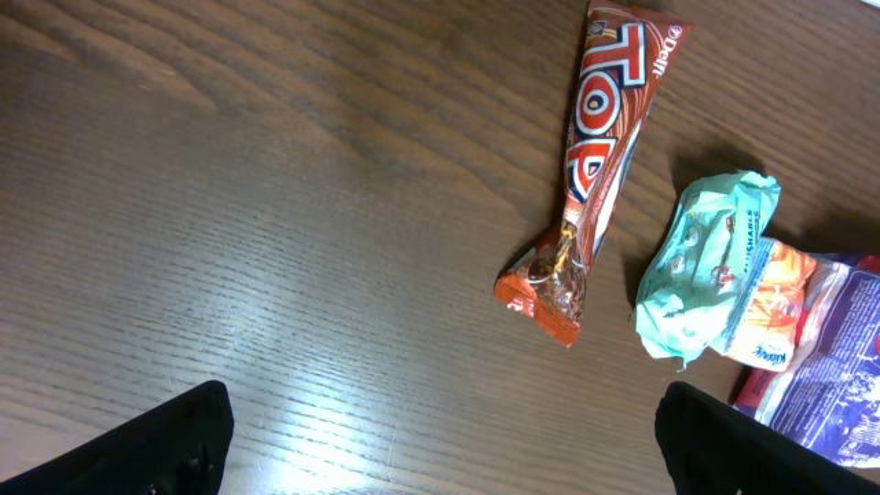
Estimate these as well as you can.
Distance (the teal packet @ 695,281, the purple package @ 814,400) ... 12 cm.
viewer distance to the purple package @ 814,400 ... 27 cm.
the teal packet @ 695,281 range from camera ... 24 cm.
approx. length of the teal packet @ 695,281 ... 11 cm.
